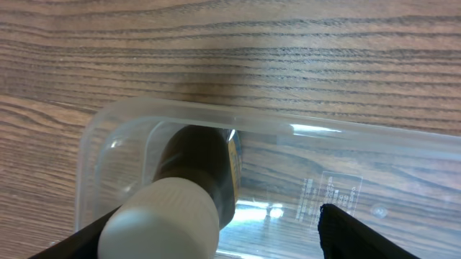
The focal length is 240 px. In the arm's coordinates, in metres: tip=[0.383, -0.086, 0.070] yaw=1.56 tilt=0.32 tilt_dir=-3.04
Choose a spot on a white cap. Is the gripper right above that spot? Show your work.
White cap: at (162, 226)
Where the gripper would land: (234, 162)
Gap right in the image: about -0.014 m
Gap up in the image: about 0.015 m, after correcting for the viewing angle (in raw pixels, the point is below the landing spot)
Image right, in the arm's axes = (cos(yaw), sin(yaw)) = (cos(1.56), sin(1.56)) = (0.011, 1.000)
Image up, in the arm's axes = (-sin(yaw), cos(yaw)) = (-1.000, 0.011)
Move = gap right * image right + gap up * image up = -0.014 * (0.011, 1.000) + 0.015 * (-1.000, 0.011) = (-0.015, -0.014) m
Target = tip + move = (0.383, -0.086) + (-0.015, -0.014) = (0.368, -0.100) m
Distance to move = sqrt((-0.015)^2 + (-0.014)^2) = 0.021 m
Lined up (within 0.02 m)? 0.021 >= 0.02, so no
